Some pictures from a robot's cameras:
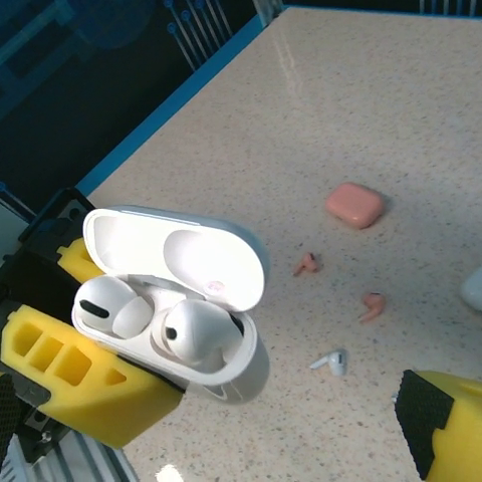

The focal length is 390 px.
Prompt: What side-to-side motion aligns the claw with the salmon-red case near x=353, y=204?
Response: Right: 0.165 metres.

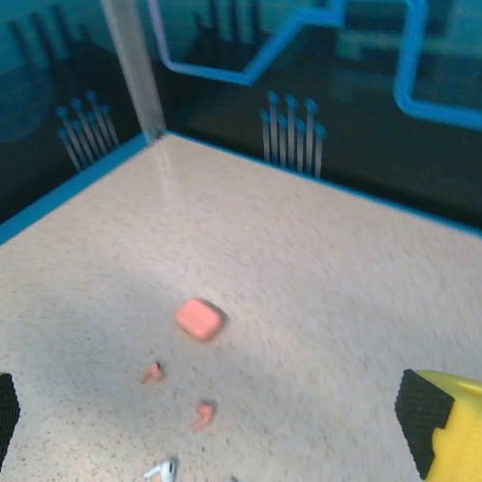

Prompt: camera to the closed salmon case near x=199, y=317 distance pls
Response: 0.499 metres.

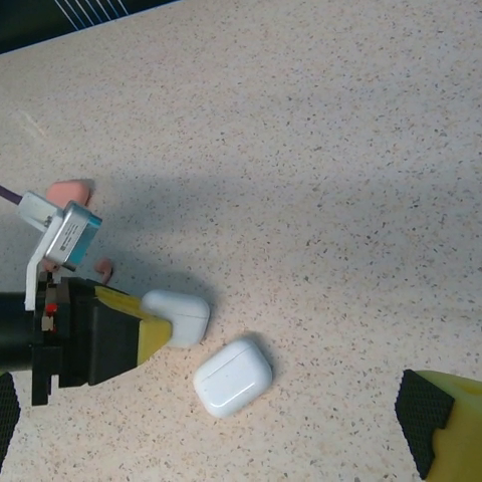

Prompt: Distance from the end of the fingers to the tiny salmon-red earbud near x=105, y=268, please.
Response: 0.334 metres.

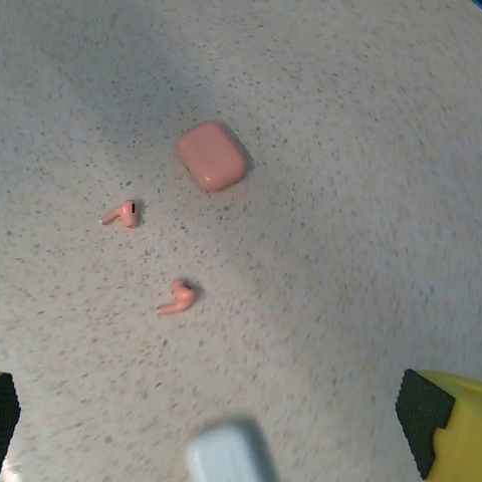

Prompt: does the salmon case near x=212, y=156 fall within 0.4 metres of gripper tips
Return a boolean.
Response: True

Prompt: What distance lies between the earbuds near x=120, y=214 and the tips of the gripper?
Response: 0.237 metres.

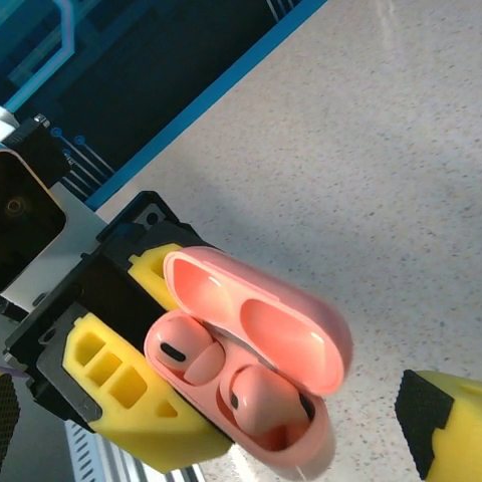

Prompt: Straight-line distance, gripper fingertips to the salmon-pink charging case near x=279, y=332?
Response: 0.022 metres.

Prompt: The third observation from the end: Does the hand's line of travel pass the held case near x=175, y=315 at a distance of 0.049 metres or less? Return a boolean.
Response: False

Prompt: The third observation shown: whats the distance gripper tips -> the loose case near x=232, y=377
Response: 0.212 metres.

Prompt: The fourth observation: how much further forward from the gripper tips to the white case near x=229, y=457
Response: 0.092 metres.

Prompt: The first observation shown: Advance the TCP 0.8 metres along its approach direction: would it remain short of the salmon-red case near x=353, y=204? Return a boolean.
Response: False

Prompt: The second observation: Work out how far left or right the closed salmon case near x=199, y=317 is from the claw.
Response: Left: 0.004 metres.

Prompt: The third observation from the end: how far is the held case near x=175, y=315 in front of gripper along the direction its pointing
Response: 0.192 metres.

